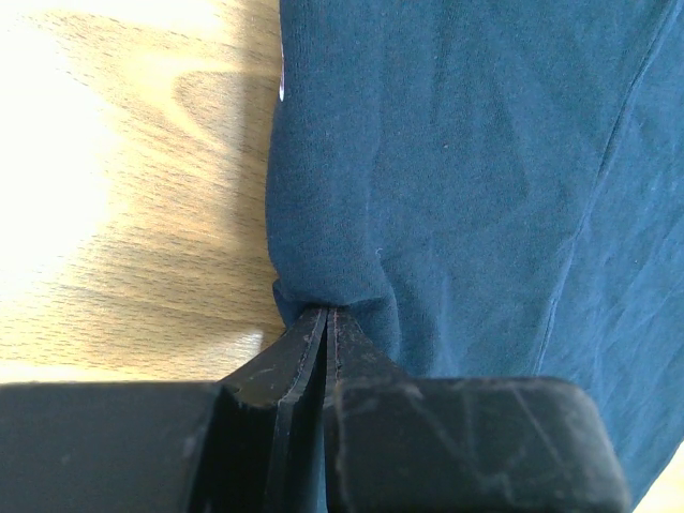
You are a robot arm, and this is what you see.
Operator: Work out how far the surface at <45, 271> is from the camera's viewpoint. Measure in mm.
Robot: about 115 millimetres
Operator: what's the real distance the surface at <486, 198> to the surface at <45, 271>
Measure in mm.
Robot: about 151 millimetres
Operator: How far into the scene is the surface at <486, 198>, counting from the camera, in mm?
Robot: about 166 millimetres
Operator: depth of the surface at <357, 54>
Measure in mm.
Robot: about 123 millimetres
Operator: I'd like the distance from the camera to the surface at <496, 204>. Measure in mm.
Robot: about 169 millimetres
Operator: How far is the surface at <415, 194> from me, looking through this camera, in mm?
Robot: about 152 millimetres
